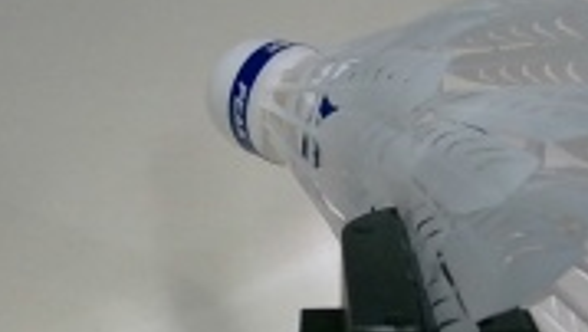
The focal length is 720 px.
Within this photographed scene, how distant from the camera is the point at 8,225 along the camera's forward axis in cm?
22.6

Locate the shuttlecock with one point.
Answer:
(504,162)

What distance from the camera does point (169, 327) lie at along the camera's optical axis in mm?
272

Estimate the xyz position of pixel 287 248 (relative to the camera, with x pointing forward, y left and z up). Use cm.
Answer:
(28.8, 0.2, -3.4)

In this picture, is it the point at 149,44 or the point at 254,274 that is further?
the point at 254,274

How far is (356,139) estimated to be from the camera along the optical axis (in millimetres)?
125

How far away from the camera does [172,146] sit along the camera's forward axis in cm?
23.9

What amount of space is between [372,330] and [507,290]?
0.02 metres

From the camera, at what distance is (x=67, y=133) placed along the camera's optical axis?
0.22 m

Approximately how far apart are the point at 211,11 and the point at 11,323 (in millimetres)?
126

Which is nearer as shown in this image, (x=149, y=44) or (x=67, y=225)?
(x=149, y=44)

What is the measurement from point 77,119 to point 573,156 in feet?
0.46

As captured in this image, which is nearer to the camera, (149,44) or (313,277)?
(149,44)

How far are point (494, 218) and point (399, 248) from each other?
2.3cm

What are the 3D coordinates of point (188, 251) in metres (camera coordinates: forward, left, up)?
(0.271, 0.039, -0.033)

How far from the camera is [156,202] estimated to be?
250mm

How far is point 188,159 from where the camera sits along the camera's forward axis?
0.24 metres

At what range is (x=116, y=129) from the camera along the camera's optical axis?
0.23 m
